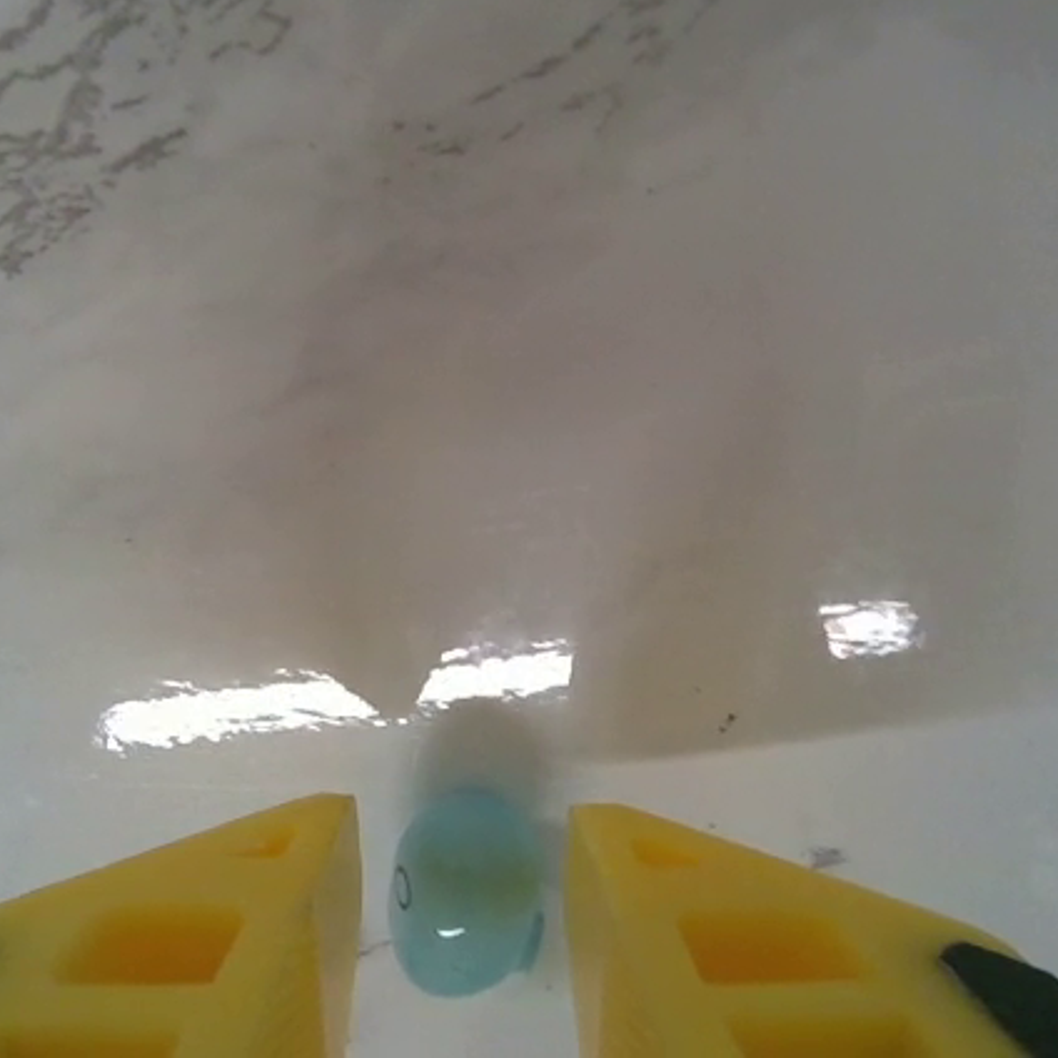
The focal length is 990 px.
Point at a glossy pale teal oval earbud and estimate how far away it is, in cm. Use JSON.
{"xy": [467, 869], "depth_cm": 9.6}
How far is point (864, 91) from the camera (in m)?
0.070
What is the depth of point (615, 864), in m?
0.075
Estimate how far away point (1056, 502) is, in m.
0.083
